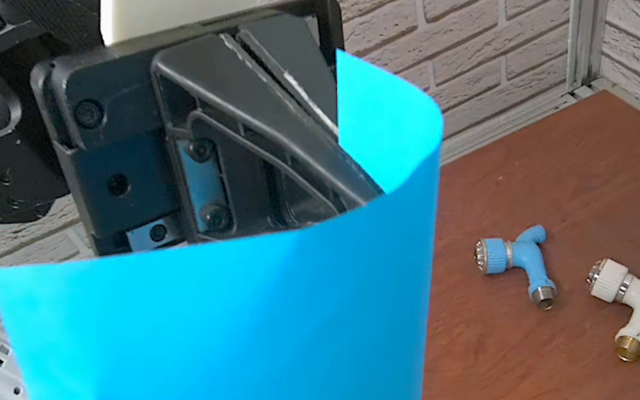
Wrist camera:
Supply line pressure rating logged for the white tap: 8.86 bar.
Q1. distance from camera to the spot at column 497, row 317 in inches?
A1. 23.3 in

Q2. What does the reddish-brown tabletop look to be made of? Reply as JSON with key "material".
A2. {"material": "wood or wood-effect board"}

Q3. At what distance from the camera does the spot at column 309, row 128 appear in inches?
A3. 5.5 in

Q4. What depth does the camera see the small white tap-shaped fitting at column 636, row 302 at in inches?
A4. 21.2 in

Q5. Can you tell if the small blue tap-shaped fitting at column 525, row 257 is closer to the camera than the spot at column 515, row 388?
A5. no

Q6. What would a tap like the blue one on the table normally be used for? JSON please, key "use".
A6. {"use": "turning a flow of water on and off"}

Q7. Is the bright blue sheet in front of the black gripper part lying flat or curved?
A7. It's curved around in front of the black part.

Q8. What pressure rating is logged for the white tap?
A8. 8.86 bar

